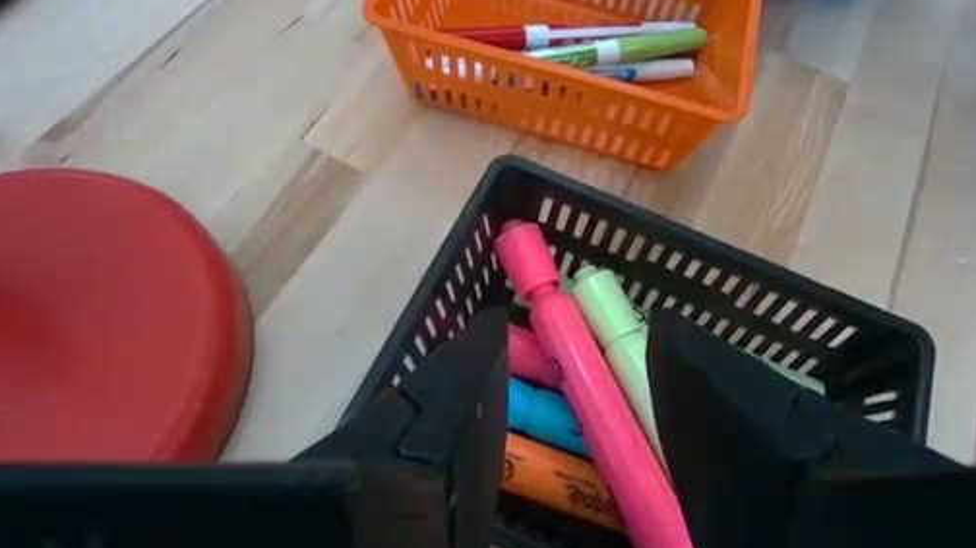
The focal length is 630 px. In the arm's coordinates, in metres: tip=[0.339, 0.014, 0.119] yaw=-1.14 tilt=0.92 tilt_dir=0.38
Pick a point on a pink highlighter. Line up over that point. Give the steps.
Pink highlighter: pixel (626, 463)
Where the gripper would land: (535, 474)
Error right in the picture ≈ 0.026 m
Error up in the picture ≈ 0.000 m
Picture right, in the arm's axes = (cos(yaw), sin(yaw)) = (cos(-1.14), sin(-1.14)) = (0.418, -0.909)
Picture up, in the arm's axes = (-sin(yaw), cos(yaw)) = (0.909, 0.418)
Move = error right × picture right + error up × picture up = 0.026 × (0.418, -0.909) + 0.000 × (0.909, 0.418) = (0.011, -0.024) m
New position = tip + move = (0.339, 0.014) + (0.011, -0.024) = (0.350, -0.010) m
Distance to move = √(0.011² + (-0.024)²) = 0.026 m
Lined up already (within 0.02 m)? 0.026 ≥ 0.02, so no
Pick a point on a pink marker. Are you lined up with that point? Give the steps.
Pink marker: pixel (527, 359)
Where the gripper would land: (535, 474)
Error right in the picture ≈ -0.003 m
Error up in the picture ≈ 0.038 m
Picture right, in the arm's axes = (cos(yaw), sin(yaw)) = (cos(-1.14), sin(-1.14)) = (0.418, -0.909)
Picture up, in the arm's axes = (-sin(yaw), cos(yaw)) = (0.909, 0.418)
Move = error right × picture right + error up × picture up = -0.003 × (0.418, -0.909) + 0.038 × (0.909, 0.418) = (0.033, 0.019) m
New position = tip + move = (0.339, 0.014) + (0.033, 0.019) = (0.372, 0.033) m
Distance to move = √(0.033² + 0.019²) = 0.038 m
Lined up (within 0.02 m)? 0.038 ≥ 0.02, so no
